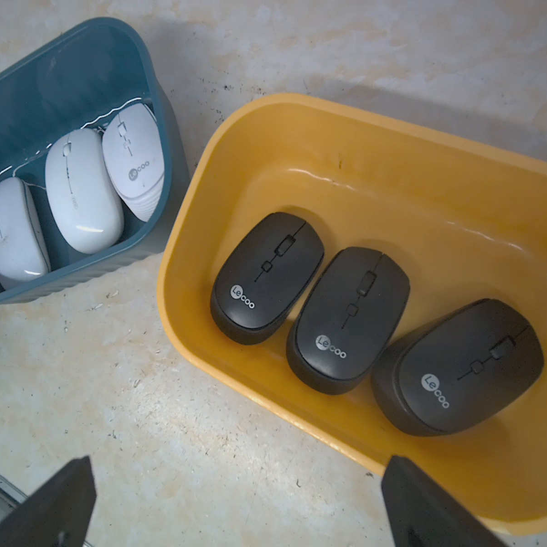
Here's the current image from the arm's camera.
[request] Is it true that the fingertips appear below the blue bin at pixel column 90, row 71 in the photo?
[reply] Yes.
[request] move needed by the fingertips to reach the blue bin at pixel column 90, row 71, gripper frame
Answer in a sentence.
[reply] For the jaws to reach the blue bin at pixel column 90, row 71, they need to travel 5 inches to the left, 5 inches up and 9 inches forward.
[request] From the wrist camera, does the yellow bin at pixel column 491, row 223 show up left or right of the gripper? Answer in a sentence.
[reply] To bring the tool in line with the yellow bin at pixel column 491, row 223, nudge it right.
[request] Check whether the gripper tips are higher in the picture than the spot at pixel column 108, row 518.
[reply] Yes.
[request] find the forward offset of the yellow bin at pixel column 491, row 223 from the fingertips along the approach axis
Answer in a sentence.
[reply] The along-axis distance from the fingertips to the yellow bin at pixel column 491, row 223 works out to 5 inches.
